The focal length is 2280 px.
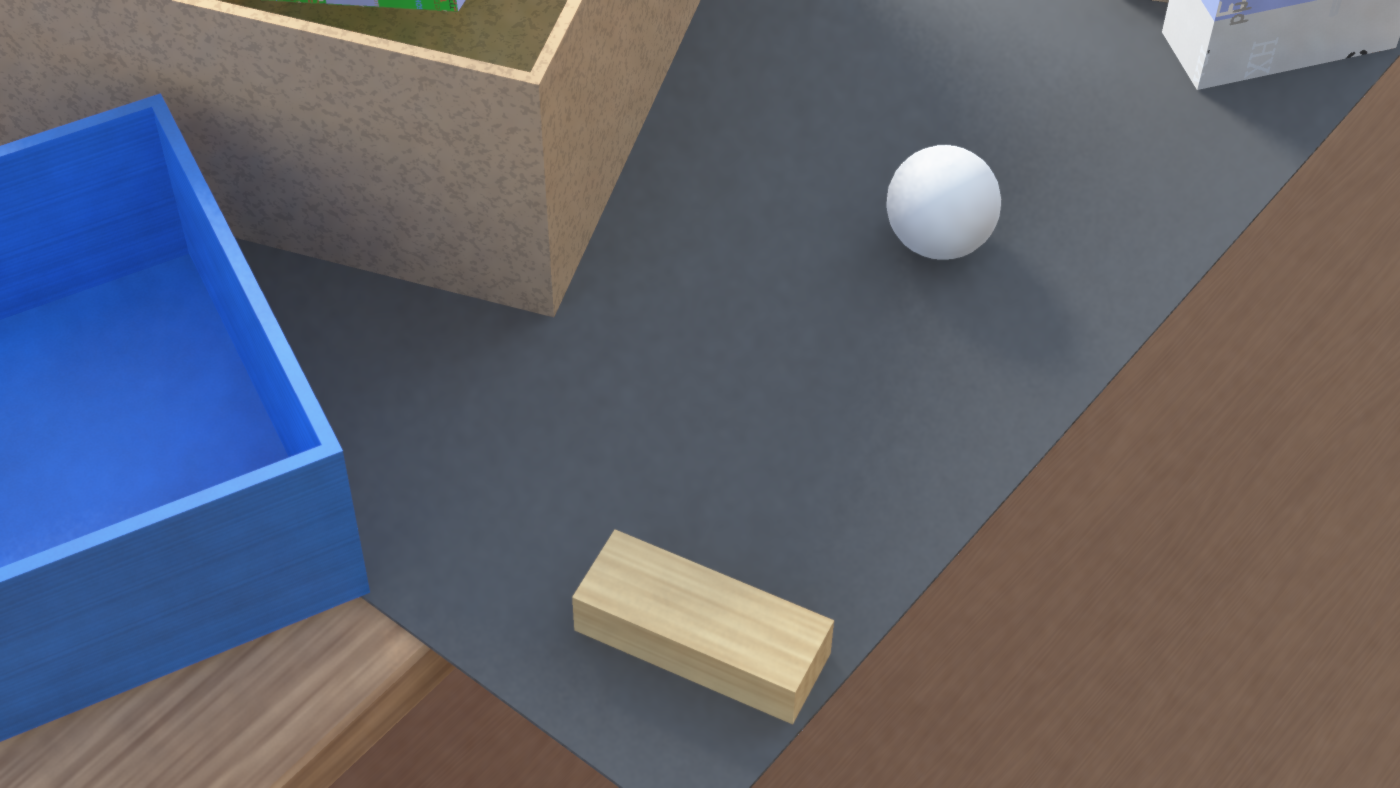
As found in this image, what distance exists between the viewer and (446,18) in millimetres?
943

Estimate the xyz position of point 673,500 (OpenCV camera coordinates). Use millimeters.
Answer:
(-9, 37, 798)

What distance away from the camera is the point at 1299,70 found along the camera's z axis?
933mm

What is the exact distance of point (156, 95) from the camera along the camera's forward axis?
2.639ft

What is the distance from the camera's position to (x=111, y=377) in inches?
32.50

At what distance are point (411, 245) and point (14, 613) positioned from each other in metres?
0.218

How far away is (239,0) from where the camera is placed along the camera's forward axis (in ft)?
3.112

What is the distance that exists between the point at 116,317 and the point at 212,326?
3.6cm

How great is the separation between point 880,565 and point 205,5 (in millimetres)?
299

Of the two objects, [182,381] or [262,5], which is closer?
[182,381]

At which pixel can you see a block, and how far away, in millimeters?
[703,625], 742 millimeters

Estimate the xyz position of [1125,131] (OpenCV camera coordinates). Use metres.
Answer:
(0.170, -0.105, 0.910)

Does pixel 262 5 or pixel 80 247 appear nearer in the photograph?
pixel 80 247

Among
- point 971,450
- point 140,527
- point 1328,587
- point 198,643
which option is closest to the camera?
point 140,527

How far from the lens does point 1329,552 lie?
154.8 centimetres

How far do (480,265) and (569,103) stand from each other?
77mm

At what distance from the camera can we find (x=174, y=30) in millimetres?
789

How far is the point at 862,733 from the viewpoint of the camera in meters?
1.459
